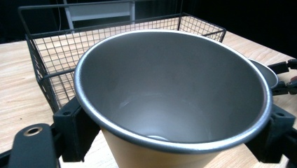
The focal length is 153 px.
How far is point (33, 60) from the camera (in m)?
0.199
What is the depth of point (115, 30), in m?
0.494
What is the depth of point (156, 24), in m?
0.562
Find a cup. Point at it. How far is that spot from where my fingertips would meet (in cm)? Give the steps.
Where the fingertips would meet: at (161, 94), depth ~ 11.4 cm
Cup: at (175, 94), depth ~ 11.8 cm
Forward = object depth - fingertip depth = 11.8 - 11.4 = 0.4 cm
Right of the fingertips ~ 1.1 cm
Down from the fingertips ~ 0.1 cm
Distance = sqrt(forward**2 + right**2 + down**2) = sqrt(0.4**2 + 1.1**2 + 0.1**2) = 1.2 cm
